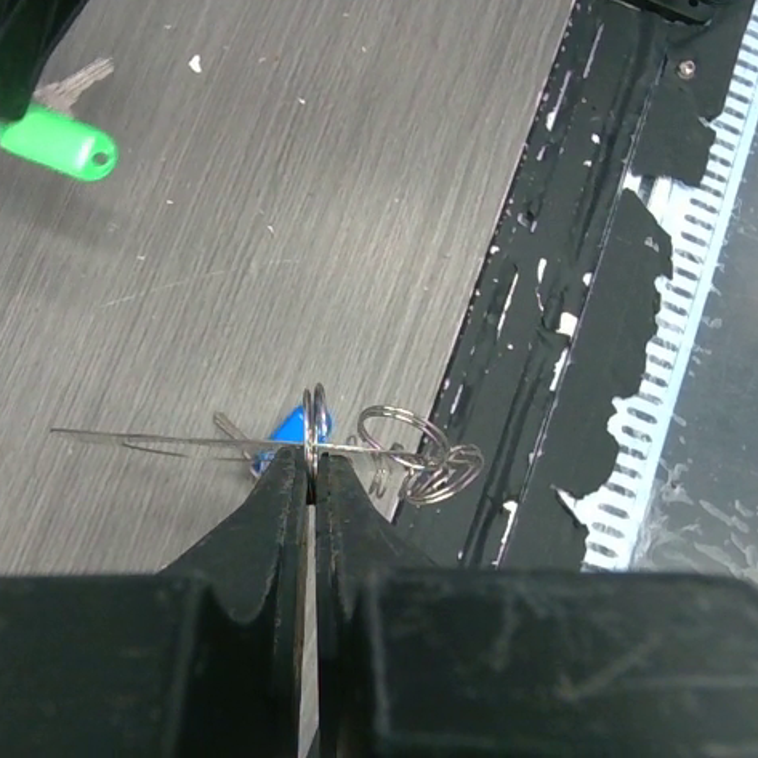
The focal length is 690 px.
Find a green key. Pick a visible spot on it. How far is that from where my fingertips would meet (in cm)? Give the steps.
Where the fingertips would meet: at (306, 460), depth: about 14.9 cm
Green key: at (56, 146), depth: about 27.3 cm
Ahead = object depth - fingertip depth = 27.3 - 14.9 = 12.4 cm
Right of the fingertips: about -10.1 cm
Down from the fingertips: about -10.9 cm
Straight-line distance = sqrt(ahead^2 + right^2 + down^2) = sqrt(12.4^2 + (-10.1)^2 + (-10.9)^2) = 19.4 cm
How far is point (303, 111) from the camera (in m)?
0.389
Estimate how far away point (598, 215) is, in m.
0.397
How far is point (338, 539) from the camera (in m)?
0.095
